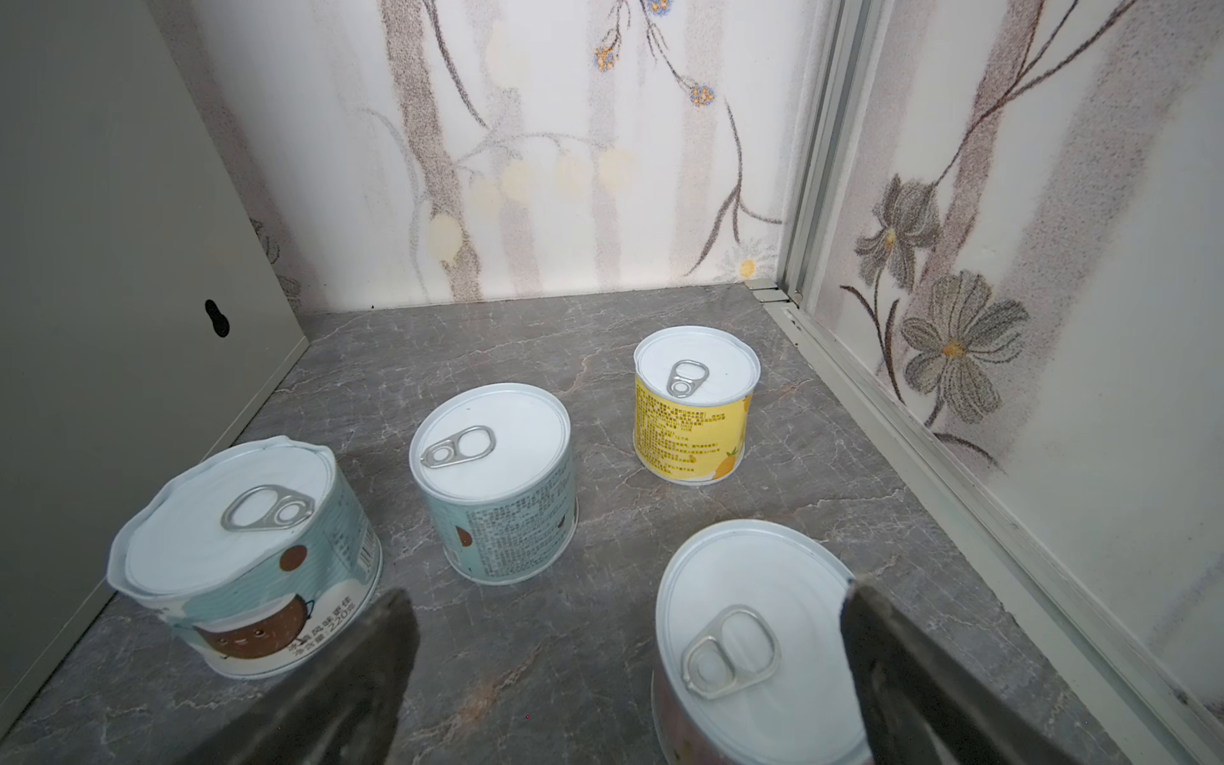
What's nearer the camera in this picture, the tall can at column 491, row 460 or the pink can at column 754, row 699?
the pink can

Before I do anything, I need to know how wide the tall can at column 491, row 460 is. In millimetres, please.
approx. 65 mm

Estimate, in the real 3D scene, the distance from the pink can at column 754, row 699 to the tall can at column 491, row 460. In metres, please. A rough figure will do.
approx. 0.13 m

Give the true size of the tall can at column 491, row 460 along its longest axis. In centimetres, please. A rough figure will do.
approx. 9 cm

